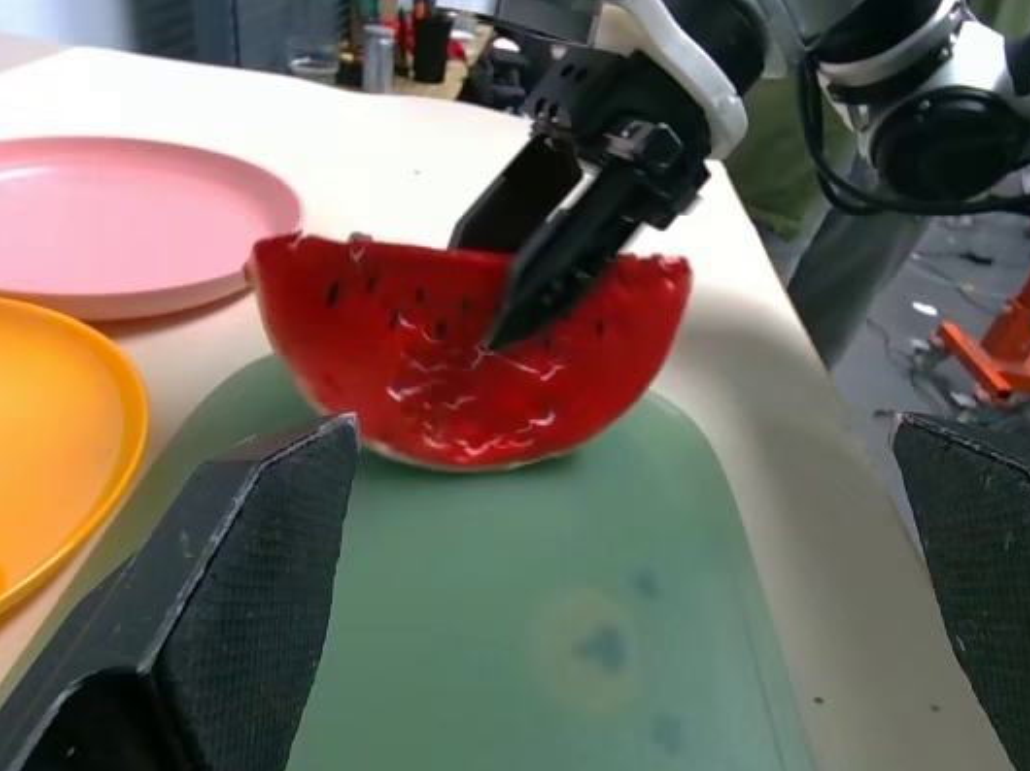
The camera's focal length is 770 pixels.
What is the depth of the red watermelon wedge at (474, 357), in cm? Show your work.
Real size: about 13.5 cm
Opposite edges: (273, 343), (657, 370)
Size in pixels = sqrt((657 - 273)^2 + (370 - 343)^2) = 385 px
Depth = focal length * real size / size in pixels = 770 * 13.5 / 385 = 27.0 cm
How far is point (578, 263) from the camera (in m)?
0.247
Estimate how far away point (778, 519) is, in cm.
29.7
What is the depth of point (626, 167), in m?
0.240
